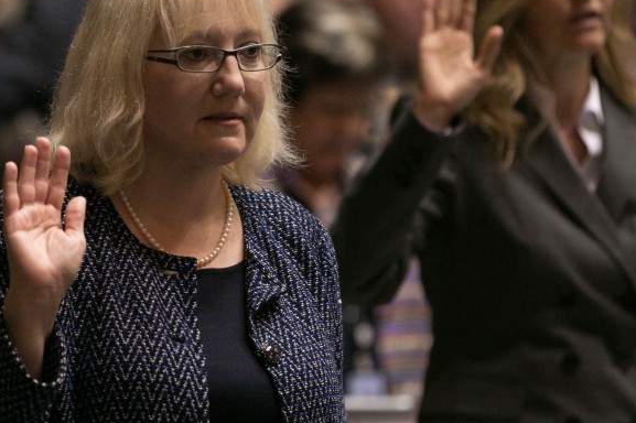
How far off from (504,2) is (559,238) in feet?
1.61

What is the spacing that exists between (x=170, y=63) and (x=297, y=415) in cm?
54

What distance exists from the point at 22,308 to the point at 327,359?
74cm

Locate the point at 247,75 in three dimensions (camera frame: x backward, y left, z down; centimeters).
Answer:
(-486, 10, -20)

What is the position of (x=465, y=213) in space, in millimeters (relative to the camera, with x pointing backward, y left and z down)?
(-6072, -268, 3)

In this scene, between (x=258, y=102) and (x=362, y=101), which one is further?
(x=362, y=101)

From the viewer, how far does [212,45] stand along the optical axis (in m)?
4.82

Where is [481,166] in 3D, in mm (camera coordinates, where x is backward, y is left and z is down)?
(-6105, -298, -81)

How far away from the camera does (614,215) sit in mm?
6116

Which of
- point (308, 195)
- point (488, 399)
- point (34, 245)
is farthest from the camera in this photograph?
point (308, 195)

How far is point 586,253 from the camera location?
5.99 m

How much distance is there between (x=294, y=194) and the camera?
27.4ft

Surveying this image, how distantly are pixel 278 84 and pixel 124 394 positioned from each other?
104 centimetres

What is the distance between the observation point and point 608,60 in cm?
645

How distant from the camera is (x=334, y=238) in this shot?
6060 millimetres

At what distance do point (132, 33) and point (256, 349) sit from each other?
492 millimetres

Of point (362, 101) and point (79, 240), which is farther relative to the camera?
point (362, 101)

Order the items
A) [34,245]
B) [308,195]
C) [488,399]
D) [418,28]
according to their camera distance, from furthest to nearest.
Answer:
[418,28]
[308,195]
[488,399]
[34,245]

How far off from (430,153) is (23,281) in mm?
1587

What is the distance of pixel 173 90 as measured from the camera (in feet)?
15.8

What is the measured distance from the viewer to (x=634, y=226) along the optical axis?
6133 mm

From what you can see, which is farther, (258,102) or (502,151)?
(502,151)

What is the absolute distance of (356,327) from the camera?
8525mm
